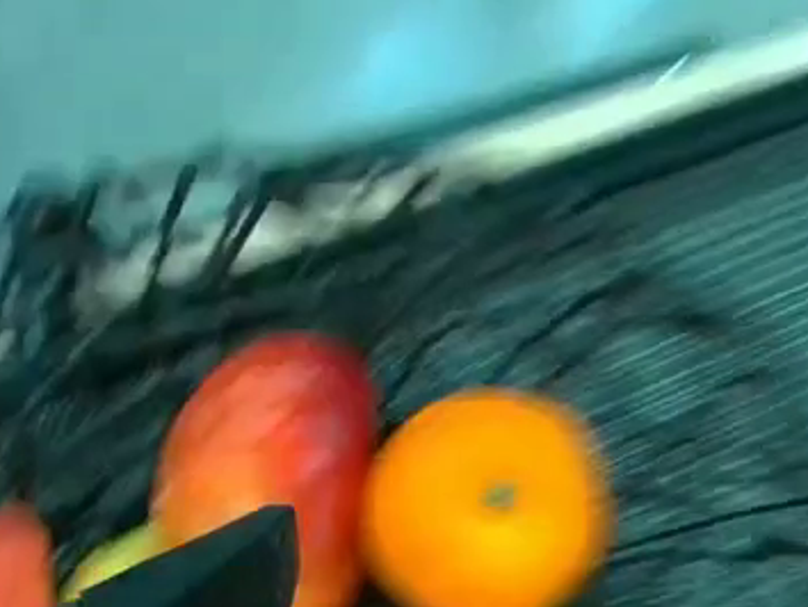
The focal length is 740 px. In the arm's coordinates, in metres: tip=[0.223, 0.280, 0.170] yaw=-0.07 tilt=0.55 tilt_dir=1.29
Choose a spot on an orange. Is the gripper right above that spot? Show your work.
Orange: at (485, 523)
Where the gripper would land: (499, 552)
Offset right in the picture: about -0.005 m
Offset up in the picture: about 0.010 m
Picture right, in the arm's axes = (cos(yaw), sin(yaw)) = (cos(-0.07), sin(-0.07)) = (0.998, -0.070)
Picture up, in the arm's axes = (-sin(yaw), cos(yaw)) = (0.070, 0.998)
Move = offset right * picture right + offset up * picture up = -0.005 * (0.998, -0.070) + 0.010 * (0.070, 0.998) = (-0.004, 0.010) m
New position = tip + move = (0.223, 0.280) + (-0.004, 0.010) = (0.219, 0.290) m
Length of the move = sqrt((-0.004)^2 + 0.010^2) = 0.011 m
Lined up (within 0.02 m)? 0.011 < 0.02, so yes
